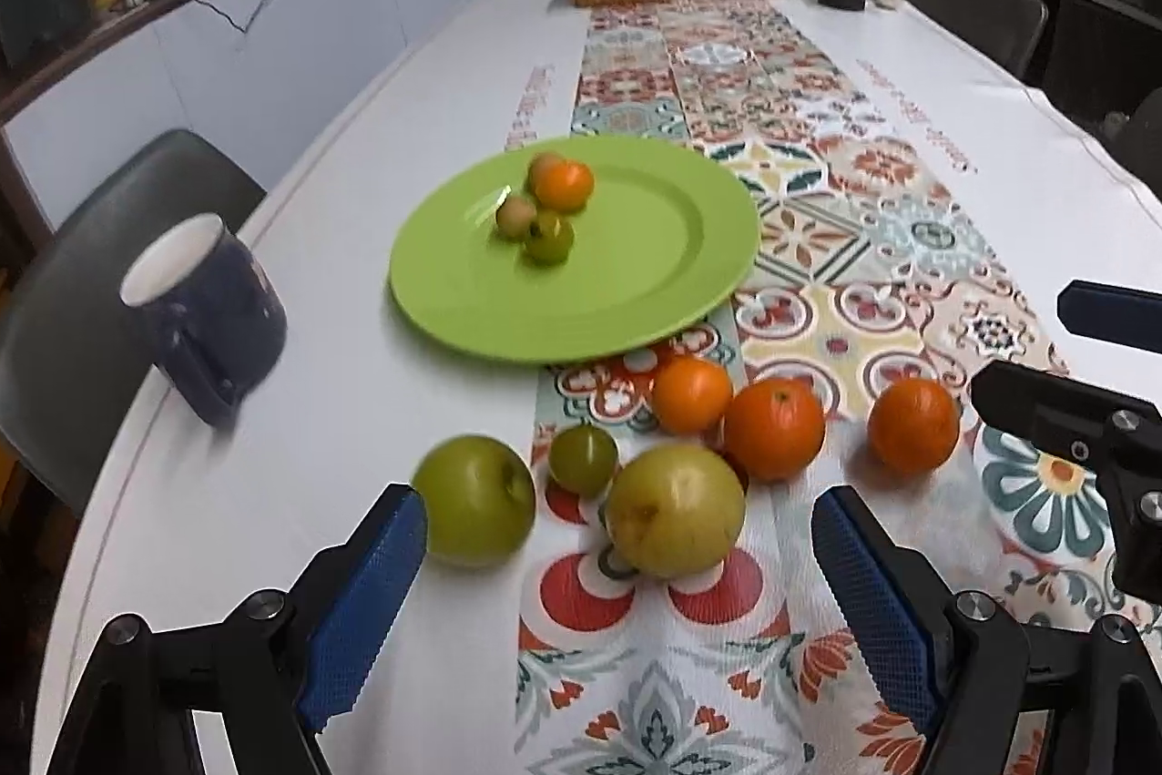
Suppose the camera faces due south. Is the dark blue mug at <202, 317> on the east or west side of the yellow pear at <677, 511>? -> east
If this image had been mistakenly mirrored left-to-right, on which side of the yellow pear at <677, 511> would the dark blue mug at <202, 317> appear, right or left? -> right
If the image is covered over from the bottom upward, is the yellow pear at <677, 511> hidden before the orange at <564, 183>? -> yes
